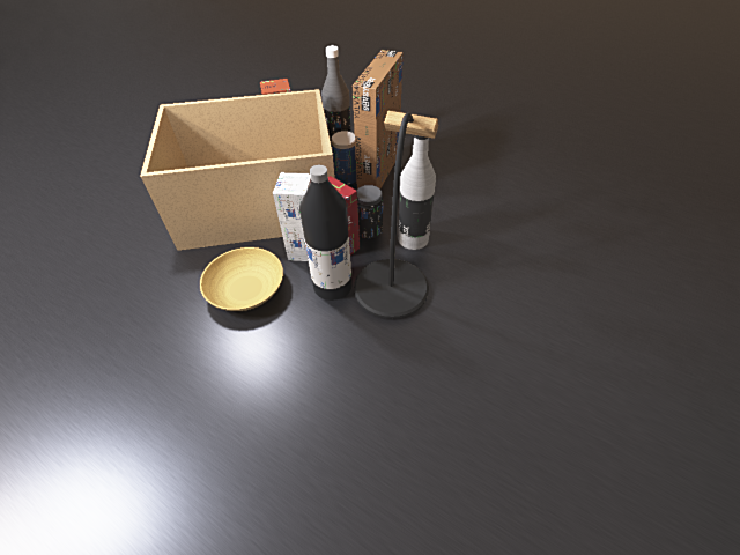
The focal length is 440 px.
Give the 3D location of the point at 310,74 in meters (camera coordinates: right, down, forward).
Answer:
(-0.229, -0.779, 1.680)

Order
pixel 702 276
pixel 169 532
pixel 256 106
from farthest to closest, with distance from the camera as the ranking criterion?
pixel 256 106 → pixel 702 276 → pixel 169 532

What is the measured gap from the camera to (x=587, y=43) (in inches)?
71.91

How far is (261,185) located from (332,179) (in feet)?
0.52

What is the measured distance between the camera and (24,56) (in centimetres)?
183.3

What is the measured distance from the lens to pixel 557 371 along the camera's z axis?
841mm

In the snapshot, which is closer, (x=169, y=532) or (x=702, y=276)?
(x=169, y=532)

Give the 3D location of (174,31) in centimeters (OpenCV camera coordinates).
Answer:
(-88.7, -111.2, 198.0)

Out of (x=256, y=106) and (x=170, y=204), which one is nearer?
(x=170, y=204)

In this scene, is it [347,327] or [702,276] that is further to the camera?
[702,276]

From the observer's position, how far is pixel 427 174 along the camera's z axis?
2.989 feet

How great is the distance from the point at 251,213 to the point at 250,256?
0.331ft

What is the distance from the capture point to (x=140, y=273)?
3.360 ft

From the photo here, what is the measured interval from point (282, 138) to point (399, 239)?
45.4 cm

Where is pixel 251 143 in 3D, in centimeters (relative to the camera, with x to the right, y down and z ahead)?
(-32.8, -36.9, 120.9)

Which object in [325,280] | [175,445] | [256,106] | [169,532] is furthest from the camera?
[256,106]

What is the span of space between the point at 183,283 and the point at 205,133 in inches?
16.92

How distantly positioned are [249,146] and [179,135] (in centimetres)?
17.7

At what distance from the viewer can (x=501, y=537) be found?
0.66 meters

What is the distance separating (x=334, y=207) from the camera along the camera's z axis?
2.580 ft

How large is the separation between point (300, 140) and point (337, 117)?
4.78 inches

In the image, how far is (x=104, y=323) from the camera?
93.3 centimetres

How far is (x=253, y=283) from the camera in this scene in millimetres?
992
